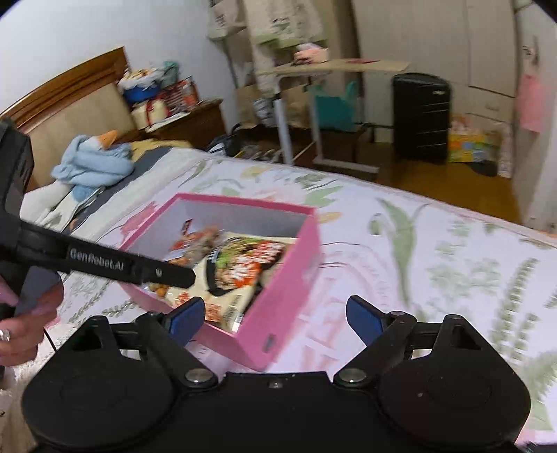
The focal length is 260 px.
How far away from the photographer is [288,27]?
3.660 ft

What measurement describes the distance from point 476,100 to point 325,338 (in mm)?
1730

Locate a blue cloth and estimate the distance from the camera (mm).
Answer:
(94, 163), 818 mm

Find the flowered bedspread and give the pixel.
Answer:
[434, 265]

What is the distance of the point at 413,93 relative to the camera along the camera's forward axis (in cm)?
112.1

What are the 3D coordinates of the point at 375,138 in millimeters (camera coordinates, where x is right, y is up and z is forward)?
(714, 735, 1649)

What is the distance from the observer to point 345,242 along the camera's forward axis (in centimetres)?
44.1

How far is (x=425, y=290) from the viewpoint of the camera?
331mm

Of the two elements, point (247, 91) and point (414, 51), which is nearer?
point (414, 51)

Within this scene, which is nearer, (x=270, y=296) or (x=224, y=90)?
(x=270, y=296)

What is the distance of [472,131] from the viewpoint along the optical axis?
1.18 metres

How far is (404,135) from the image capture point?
134.1cm

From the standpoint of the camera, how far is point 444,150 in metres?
1.26

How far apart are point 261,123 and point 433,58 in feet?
4.25

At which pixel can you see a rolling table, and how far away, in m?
[327, 70], 0.801 m

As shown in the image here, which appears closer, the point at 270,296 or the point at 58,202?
the point at 270,296

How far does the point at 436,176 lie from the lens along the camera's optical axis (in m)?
1.27

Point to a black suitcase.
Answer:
[421, 118]

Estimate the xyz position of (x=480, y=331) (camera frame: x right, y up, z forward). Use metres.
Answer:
(0.281, -0.122, 0.256)

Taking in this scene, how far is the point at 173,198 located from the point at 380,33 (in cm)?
157.2

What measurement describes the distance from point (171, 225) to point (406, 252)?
1.426 ft
